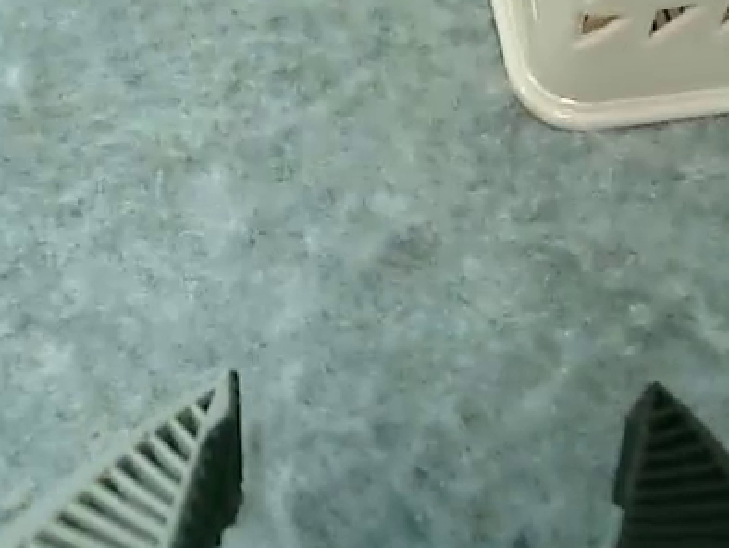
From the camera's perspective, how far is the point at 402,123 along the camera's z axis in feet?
0.632

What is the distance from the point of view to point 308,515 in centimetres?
15.7

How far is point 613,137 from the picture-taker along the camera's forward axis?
0.615 ft

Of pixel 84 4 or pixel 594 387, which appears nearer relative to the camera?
pixel 594 387

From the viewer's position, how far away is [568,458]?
0.159 metres

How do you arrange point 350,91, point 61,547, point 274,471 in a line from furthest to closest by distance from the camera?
1. point 350,91
2. point 274,471
3. point 61,547

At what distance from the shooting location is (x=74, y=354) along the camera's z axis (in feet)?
0.564

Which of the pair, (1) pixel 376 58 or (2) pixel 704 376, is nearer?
(2) pixel 704 376

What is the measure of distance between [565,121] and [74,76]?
118mm

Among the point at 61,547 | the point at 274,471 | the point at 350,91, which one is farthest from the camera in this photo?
the point at 350,91

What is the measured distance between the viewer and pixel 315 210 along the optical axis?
7.23 inches

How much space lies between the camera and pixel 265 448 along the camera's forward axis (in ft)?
0.532

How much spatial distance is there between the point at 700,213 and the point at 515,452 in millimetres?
64

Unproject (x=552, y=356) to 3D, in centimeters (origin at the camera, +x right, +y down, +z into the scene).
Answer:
(3.6, 1.6, 16.7)

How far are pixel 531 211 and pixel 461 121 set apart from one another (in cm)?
2.8

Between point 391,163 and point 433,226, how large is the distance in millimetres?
19

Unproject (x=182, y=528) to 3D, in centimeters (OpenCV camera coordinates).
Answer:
(-2.0, 2.8, 9.4)

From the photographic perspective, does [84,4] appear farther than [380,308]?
Yes

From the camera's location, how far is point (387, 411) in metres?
0.164

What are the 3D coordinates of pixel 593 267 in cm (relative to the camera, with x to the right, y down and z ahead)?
(4.6, -0.1, 17.5)

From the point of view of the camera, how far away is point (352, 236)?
180 mm

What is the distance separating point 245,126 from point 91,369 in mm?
66
